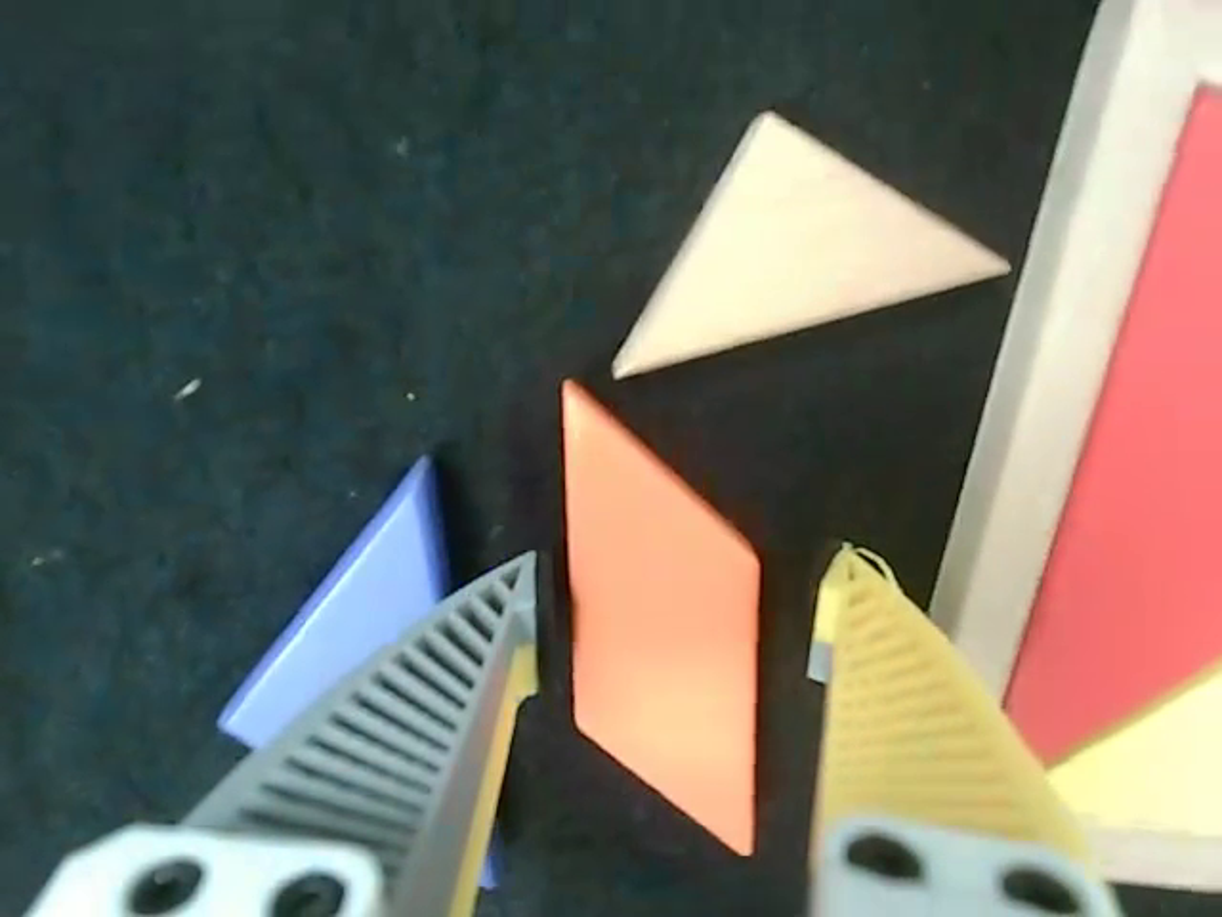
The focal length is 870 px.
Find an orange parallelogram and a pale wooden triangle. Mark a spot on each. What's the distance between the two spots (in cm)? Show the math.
Orange parallelogram: at (659, 612), depth ≈ 12.0 cm
Pale wooden triangle: at (802, 249), depth ≈ 10.7 cm
Difference across the image ≈ 5.0 cm
Depth difference = 12.0 - 10.7 = 1.3 cm
Total distance = √(difference across the image² + depth difference²) = √(5.0² + 1.3²) = 5.2 cm
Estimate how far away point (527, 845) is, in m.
0.14
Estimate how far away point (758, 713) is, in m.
0.13
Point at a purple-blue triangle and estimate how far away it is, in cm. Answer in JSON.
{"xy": [354, 602], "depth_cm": 11.7}
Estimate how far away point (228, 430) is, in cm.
11.5
